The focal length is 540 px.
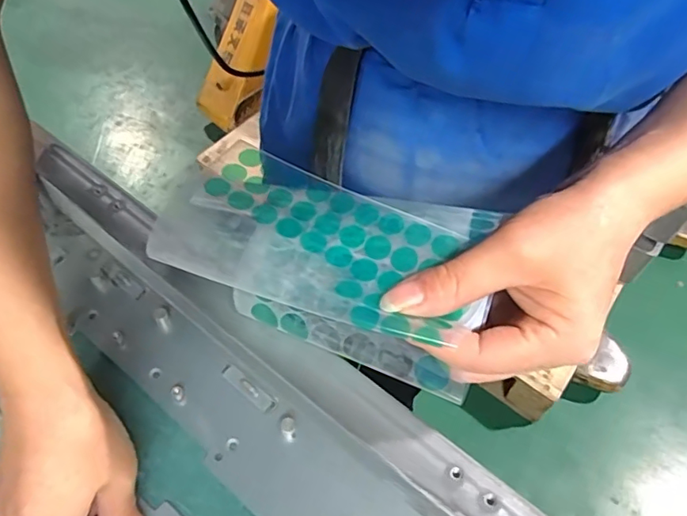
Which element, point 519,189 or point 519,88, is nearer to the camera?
point 519,88

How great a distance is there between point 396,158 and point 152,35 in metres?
1.60

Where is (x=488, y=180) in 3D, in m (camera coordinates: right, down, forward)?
(0.103, -0.055, 0.380)

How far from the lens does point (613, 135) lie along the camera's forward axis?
0.39 meters

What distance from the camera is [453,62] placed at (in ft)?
0.86

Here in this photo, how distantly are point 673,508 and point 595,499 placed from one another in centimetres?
15.2

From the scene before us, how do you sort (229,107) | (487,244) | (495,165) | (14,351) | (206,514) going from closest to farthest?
(487,244) < (14,351) < (206,514) < (495,165) < (229,107)

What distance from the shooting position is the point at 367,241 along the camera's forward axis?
0.782 ft

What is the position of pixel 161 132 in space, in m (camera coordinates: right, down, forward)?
(-0.524, -0.362, 1.548)

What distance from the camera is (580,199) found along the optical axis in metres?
0.21

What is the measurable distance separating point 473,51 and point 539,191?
0.17 metres

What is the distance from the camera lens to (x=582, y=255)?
0.664ft

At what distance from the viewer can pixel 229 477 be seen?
324 mm

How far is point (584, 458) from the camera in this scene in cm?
110.5

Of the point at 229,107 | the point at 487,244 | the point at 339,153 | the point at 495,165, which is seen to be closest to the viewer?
the point at 487,244

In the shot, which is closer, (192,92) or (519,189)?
(519,189)

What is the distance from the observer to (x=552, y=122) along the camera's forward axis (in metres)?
0.36

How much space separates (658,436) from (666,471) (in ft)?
0.23

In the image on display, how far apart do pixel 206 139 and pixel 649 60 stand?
4.714ft

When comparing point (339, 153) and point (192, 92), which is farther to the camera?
point (192, 92)

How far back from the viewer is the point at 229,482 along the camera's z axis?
0.32 metres

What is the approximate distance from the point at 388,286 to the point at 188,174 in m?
1.32

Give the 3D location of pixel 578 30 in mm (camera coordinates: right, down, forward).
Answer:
(101, -98, 230)
